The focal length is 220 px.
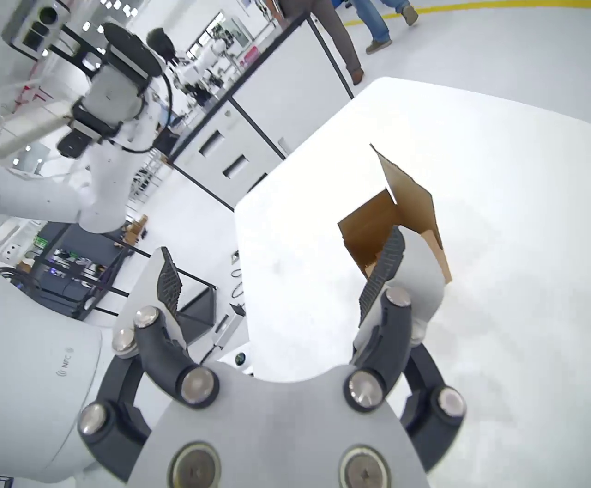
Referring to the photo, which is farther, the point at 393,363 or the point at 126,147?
the point at 126,147

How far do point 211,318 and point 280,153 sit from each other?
1196 millimetres

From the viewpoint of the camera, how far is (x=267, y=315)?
16.73 inches

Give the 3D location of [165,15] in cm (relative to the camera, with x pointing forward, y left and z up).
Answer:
(431.0, 253.5, 452.2)

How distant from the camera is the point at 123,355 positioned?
0.07m

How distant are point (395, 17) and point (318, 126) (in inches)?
97.94

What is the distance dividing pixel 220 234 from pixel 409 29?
8.511ft

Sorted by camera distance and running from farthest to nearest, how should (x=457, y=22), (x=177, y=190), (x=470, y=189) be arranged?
(x=177, y=190), (x=457, y=22), (x=470, y=189)

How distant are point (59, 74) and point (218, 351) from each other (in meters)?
6.29

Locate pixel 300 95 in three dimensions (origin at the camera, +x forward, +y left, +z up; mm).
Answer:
(825, -48, 519)

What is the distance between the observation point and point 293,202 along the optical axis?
0.56m

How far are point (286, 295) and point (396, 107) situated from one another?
0.49 m

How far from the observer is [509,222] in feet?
0.82

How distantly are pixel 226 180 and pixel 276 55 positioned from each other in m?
0.51

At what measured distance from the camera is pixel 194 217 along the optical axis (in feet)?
9.50

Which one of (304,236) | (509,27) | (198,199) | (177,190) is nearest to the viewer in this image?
(304,236)

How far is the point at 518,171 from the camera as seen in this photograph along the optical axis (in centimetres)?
27.1

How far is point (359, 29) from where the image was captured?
2.51 meters

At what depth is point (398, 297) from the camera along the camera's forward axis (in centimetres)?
7.7

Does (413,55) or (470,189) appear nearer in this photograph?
(470,189)

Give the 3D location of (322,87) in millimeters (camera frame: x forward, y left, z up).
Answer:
(812, -128, 543)

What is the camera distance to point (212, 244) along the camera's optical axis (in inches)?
86.26

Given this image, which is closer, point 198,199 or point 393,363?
point 393,363
